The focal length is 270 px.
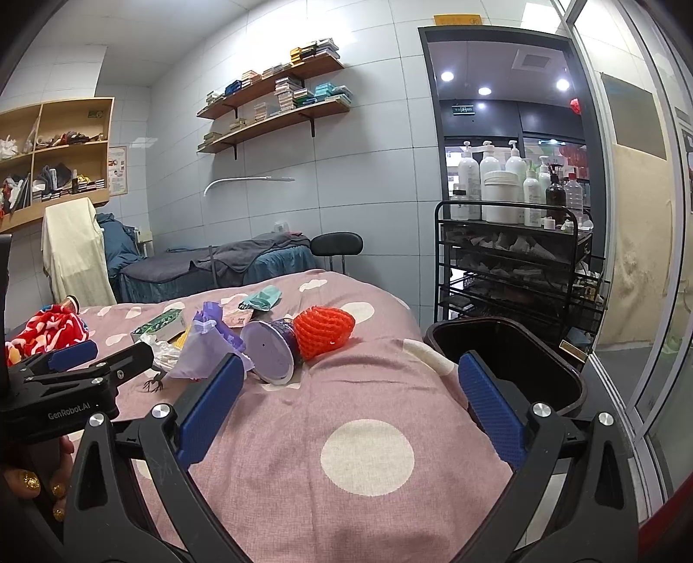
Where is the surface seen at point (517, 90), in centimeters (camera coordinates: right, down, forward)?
(251.9, -287.4, 265.9)

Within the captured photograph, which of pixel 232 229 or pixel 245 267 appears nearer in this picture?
pixel 245 267

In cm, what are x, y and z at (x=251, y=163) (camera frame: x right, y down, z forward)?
(-71.3, -83.6, 168.1)

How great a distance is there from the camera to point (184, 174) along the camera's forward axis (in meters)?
1.996

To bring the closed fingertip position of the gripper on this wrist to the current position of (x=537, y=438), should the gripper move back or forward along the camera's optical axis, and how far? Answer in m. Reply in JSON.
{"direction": "back", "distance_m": 0.078}

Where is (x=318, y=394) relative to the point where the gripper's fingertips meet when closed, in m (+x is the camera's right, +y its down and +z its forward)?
(-0.033, 0.074, 0.110)

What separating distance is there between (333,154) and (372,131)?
27.4 cm

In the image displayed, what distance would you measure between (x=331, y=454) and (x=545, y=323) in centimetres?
68.3

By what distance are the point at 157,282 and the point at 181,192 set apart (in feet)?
4.021

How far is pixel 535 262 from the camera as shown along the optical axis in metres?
0.571

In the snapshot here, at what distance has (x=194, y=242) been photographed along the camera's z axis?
84.63 inches

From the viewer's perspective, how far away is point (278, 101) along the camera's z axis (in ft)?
4.458

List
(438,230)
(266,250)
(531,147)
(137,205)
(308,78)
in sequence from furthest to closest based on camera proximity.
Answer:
(531,147) → (137,205) → (308,78) → (266,250) → (438,230)

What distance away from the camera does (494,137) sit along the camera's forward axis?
3391mm

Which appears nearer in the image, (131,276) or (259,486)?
(259,486)

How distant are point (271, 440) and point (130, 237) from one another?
2.989 metres

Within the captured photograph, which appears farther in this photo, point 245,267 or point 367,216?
point 367,216

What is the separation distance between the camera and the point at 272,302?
51.3 centimetres

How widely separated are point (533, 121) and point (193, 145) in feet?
15.551

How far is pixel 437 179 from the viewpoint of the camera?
1.276 m

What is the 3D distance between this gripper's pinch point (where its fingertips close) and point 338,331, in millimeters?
193

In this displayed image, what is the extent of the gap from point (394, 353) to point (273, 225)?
163.4 centimetres

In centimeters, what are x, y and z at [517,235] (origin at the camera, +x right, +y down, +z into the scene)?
(44.9, -12.0, 61.2)

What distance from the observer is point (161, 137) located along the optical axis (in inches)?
79.81

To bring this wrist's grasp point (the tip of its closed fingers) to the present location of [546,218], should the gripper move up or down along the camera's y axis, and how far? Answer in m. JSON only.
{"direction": "up", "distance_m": 0.214}

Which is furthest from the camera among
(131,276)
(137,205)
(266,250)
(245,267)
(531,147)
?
(531,147)

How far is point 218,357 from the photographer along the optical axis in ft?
0.696
